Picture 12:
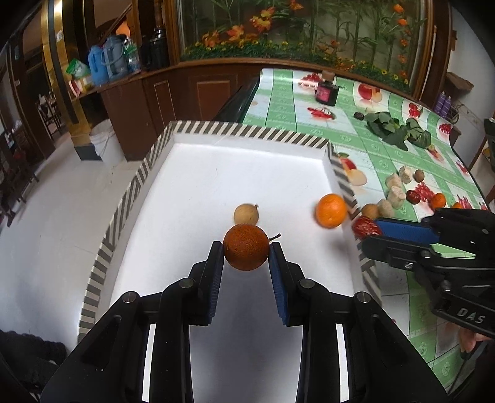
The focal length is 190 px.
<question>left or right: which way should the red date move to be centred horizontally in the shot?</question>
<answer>left</answer>
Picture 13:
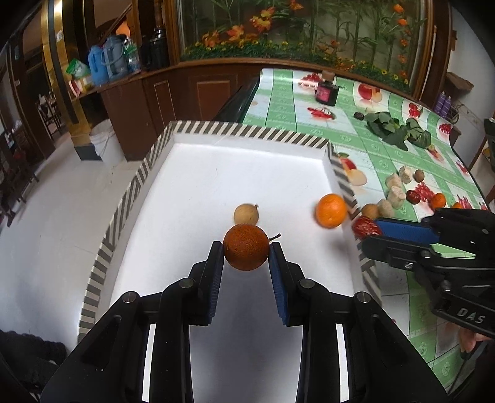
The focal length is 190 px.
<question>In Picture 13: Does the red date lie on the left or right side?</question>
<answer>right</answer>
